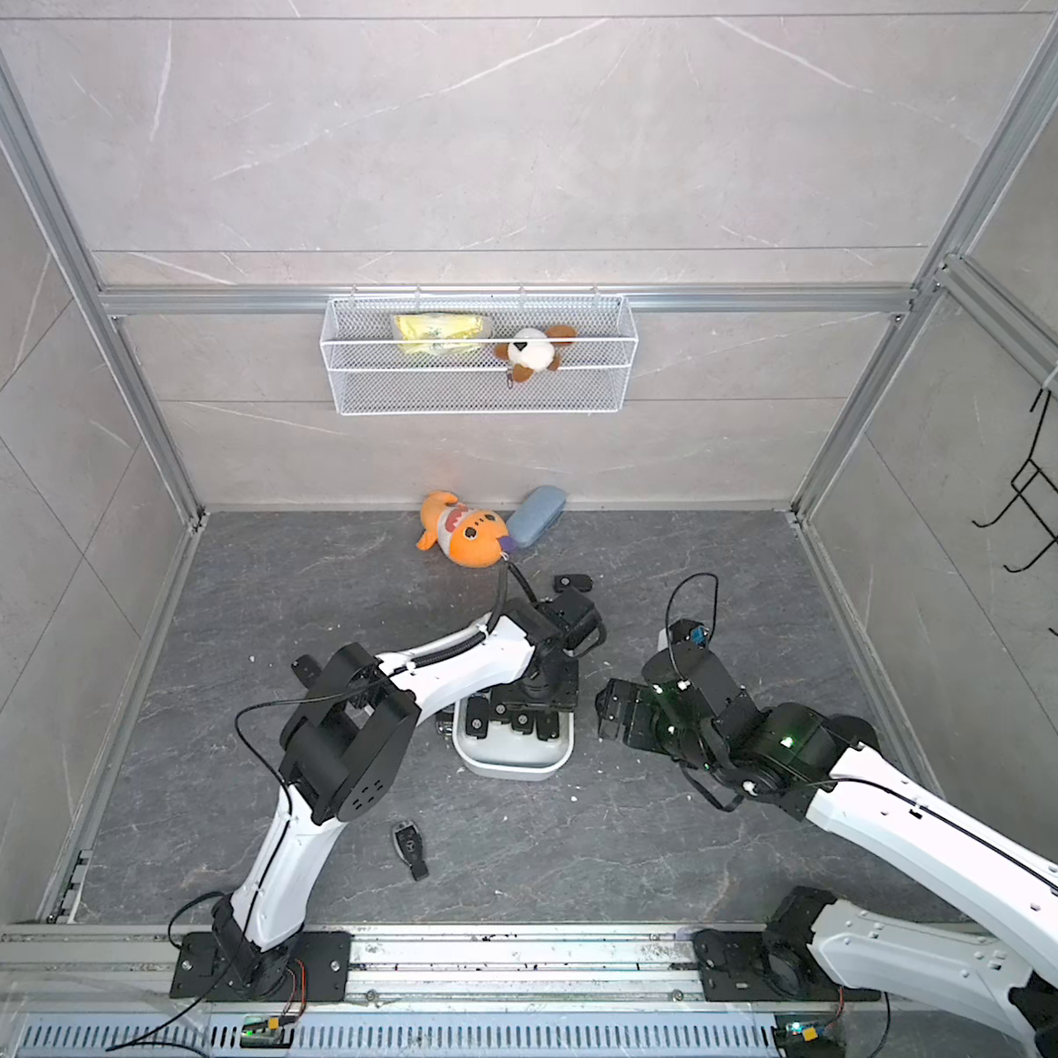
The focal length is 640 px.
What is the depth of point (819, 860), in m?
0.828
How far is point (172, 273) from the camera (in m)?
0.922
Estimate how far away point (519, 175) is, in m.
0.821
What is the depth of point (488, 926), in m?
0.781
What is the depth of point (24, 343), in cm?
81.1
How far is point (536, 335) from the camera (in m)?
0.880
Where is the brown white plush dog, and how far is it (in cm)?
(531, 350), 87.2 cm
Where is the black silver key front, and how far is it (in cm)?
(408, 839), 83.4 cm
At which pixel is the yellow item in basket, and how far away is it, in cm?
(416, 333), 85.5 cm
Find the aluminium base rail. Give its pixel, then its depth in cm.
(529, 994), 74.3 cm
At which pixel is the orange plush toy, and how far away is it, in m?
(474, 538), 1.072 m
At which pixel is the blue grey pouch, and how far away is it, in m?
(539, 507), 1.201 m
